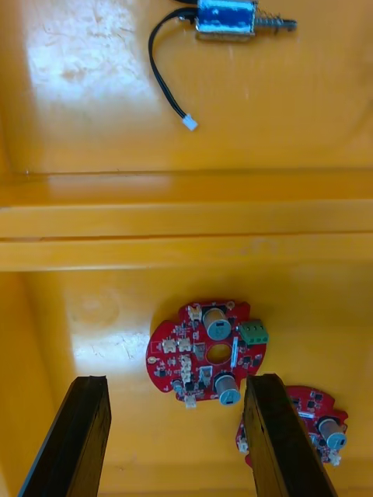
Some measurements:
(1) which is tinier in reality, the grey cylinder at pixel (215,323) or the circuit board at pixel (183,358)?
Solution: the grey cylinder
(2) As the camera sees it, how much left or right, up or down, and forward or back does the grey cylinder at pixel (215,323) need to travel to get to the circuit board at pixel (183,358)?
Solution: left: 2.1cm, down: 3.1cm, forward: 2.2cm
